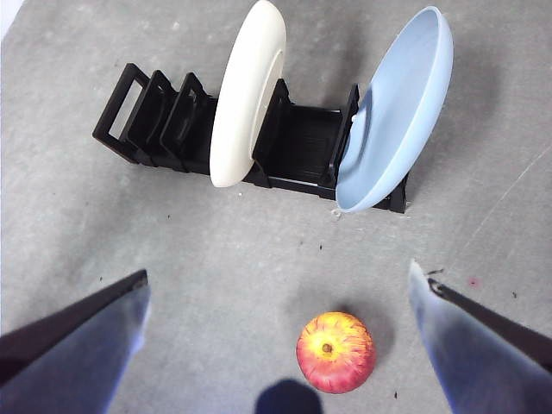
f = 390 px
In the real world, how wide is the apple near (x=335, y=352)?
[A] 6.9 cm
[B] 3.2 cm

[A] 6.9 cm

